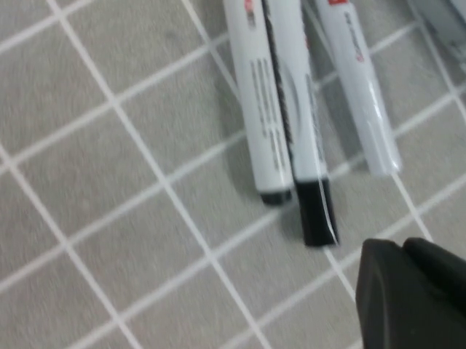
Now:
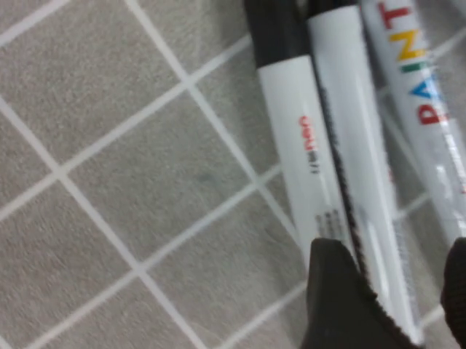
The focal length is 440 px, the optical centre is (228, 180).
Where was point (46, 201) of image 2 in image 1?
[47, 36]
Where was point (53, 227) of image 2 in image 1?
[50, 57]
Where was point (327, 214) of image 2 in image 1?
[259, 62]
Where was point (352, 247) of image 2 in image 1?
[277, 95]
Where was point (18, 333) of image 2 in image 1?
[13, 139]
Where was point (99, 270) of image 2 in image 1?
[82, 98]
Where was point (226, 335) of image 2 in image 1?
[178, 164]
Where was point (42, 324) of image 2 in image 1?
[33, 135]
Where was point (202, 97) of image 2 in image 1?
out of view
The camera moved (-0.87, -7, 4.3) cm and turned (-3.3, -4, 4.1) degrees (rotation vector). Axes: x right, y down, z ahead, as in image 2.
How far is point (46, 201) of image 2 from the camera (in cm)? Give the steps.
Same point in image 1: (47, 36)
Lens distortion: small
Corrected for the turn = (47, 36) rotated by (3.3, 4, -4.1) degrees = (68, 24)
Parallax in y = 24 - 201 = -177 px
Pixels from centre = 24 - 180 = -156 px
Depth = (focal length * move down - pixels from centre * move ahead) / parallax = (440 * (-7) - (-156) * 4.3) / (-177) = (-3080 - (-670.8)) / (-177) = -2409.2 / (-177) = 13.6 cm
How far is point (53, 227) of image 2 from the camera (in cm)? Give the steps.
Same point in image 1: (50, 57)
Lens distortion: small
Corrected for the turn = (50, 57) rotated by (3.3, 4, -4.1) degrees = (73, 45)
Parallax in y = 45 - 227 = -182 px
Pixels from centre = 45 - 180 = -135 px
Depth = (focal length * move down - pixels from centre * move ahead) / parallax = (440 * (-7) - (-135) * 4.3) / (-182) = (-3080 - (-580.5)) / (-182) = -2499.5 / (-182) = 13.7 cm
